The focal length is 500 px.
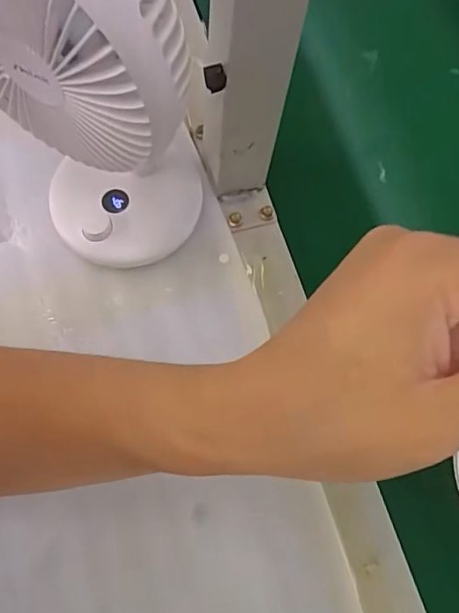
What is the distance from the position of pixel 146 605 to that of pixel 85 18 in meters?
0.300

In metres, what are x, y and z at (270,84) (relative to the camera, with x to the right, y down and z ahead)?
(0.021, -0.123, 0.323)

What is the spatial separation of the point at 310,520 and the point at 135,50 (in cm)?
25.5

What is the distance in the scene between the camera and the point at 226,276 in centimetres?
38.0

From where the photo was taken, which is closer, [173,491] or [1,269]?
[173,491]

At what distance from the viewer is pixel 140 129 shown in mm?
228

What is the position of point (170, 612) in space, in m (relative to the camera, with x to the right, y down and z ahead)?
(-0.037, 0.190, 0.281)

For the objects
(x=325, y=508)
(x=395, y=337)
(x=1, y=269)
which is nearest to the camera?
(x=395, y=337)

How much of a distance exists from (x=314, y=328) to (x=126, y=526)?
20.5cm

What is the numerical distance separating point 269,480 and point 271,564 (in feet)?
0.171

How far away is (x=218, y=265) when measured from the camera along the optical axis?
1.245 feet

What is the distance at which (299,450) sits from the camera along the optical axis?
0.556 feet

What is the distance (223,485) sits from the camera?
0.978 ft

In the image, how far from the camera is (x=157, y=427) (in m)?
0.188

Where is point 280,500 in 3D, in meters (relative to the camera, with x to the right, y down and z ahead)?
(0.029, 0.121, 0.295)

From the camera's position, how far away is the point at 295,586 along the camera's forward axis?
11.25 inches

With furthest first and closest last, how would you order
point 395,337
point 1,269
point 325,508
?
point 1,269, point 325,508, point 395,337

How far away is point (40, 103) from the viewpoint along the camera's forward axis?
255 millimetres

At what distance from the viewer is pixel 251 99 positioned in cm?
33.1

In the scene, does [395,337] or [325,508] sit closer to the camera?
[395,337]

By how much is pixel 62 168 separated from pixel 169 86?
17.6cm

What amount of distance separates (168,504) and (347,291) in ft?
0.646
